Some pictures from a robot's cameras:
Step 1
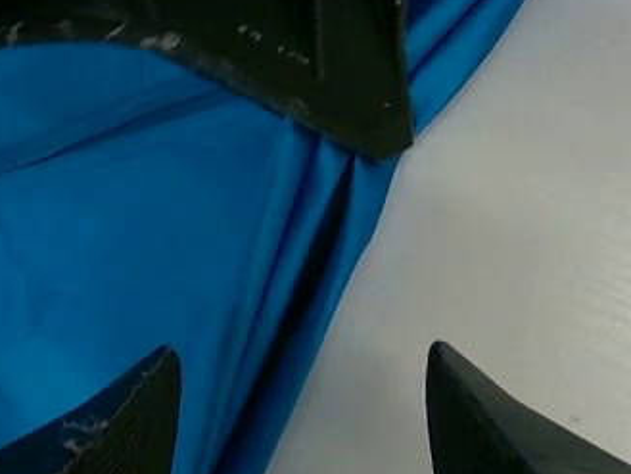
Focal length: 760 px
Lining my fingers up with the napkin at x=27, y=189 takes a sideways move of 0.087 meters left.
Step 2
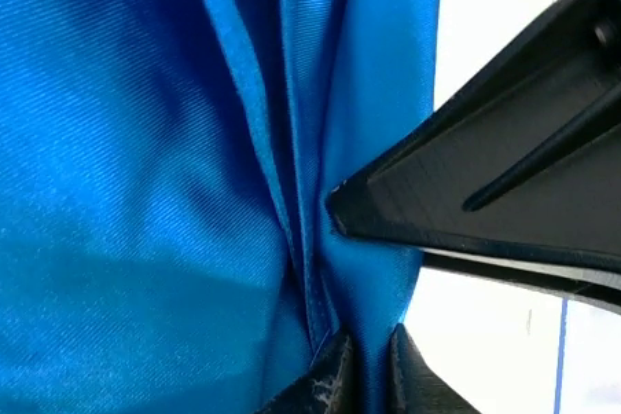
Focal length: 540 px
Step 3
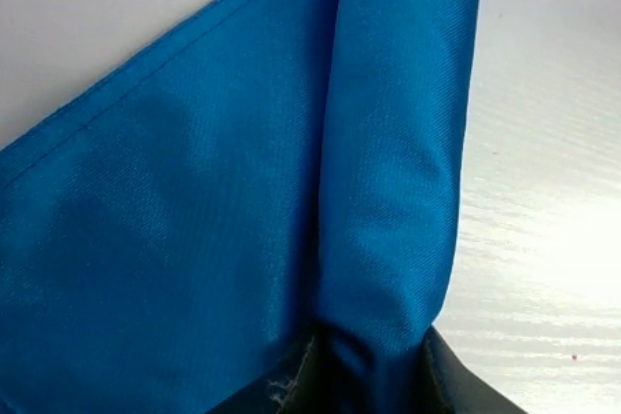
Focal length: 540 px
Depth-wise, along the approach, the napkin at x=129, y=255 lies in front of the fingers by 0.007 meters.
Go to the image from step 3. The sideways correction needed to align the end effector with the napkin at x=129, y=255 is 0.058 meters left.
